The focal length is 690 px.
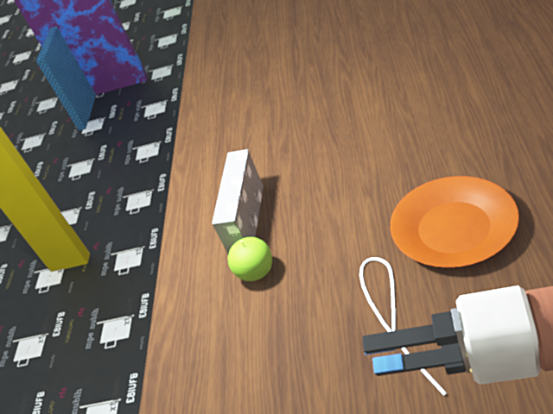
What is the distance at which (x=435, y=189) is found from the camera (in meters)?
1.080

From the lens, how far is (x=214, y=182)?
4.200 ft

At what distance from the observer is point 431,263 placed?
3.184 feet

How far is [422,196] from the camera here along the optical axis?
1.078 meters

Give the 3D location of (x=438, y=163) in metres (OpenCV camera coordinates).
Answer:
(0.269, -0.072, 1.142)

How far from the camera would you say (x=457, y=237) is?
3.321 feet

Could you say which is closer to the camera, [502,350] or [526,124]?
[502,350]

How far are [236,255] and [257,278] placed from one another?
0.156 feet

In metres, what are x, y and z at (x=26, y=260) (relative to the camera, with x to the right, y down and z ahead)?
(-0.896, 0.190, 2.463)

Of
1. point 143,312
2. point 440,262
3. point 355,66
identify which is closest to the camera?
point 440,262

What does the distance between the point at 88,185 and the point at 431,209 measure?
1.888 m

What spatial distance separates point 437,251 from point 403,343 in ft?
1.302

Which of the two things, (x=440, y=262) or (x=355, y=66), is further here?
(x=355, y=66)

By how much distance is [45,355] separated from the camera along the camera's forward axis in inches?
82.65

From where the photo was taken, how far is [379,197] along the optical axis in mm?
1124

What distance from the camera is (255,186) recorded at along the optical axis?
1.184 metres

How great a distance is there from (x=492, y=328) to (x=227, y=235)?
21.86 inches

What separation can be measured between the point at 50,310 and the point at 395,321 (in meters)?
1.588

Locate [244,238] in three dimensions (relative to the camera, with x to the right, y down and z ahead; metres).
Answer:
(-0.049, 0.049, 1.063)

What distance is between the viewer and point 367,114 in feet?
4.243

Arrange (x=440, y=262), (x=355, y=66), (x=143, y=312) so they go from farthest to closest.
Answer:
(x=143, y=312)
(x=355, y=66)
(x=440, y=262)

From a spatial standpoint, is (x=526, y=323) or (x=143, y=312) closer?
(x=526, y=323)

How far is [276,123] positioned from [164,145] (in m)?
1.447
